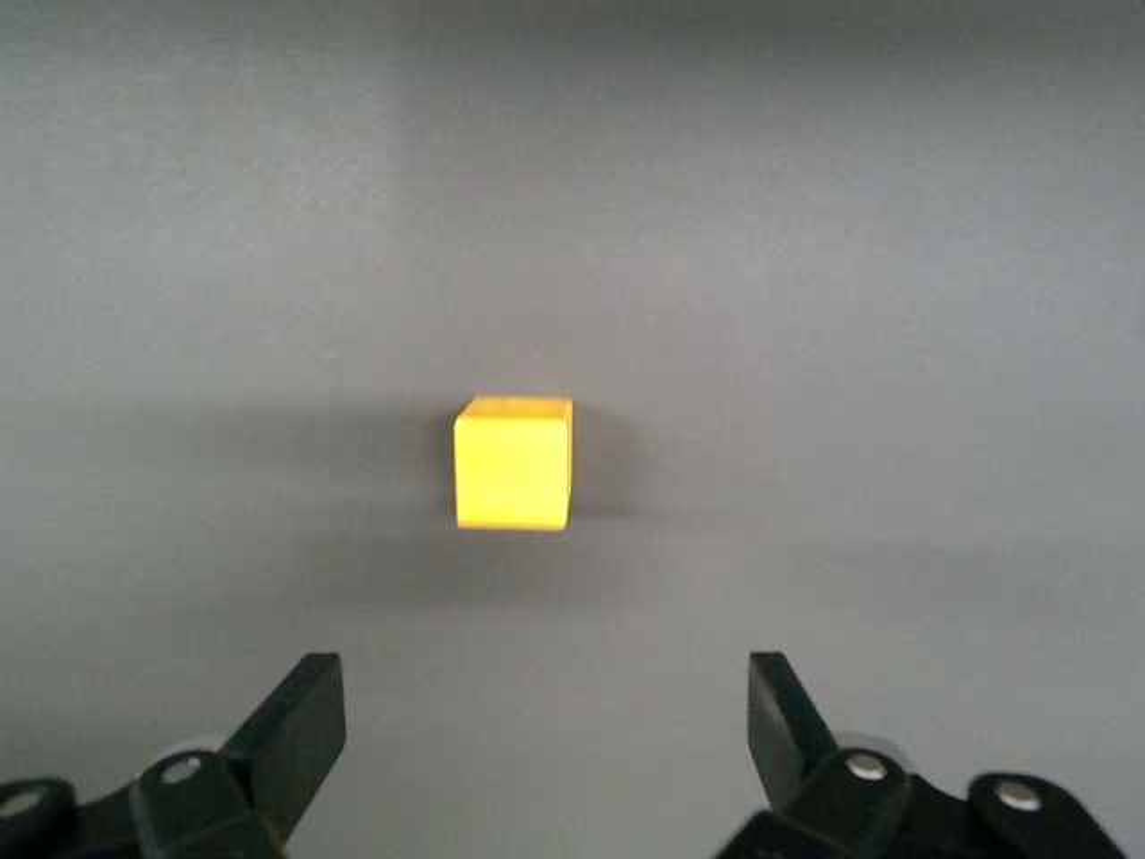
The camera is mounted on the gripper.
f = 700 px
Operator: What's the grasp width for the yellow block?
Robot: 4.9 centimetres
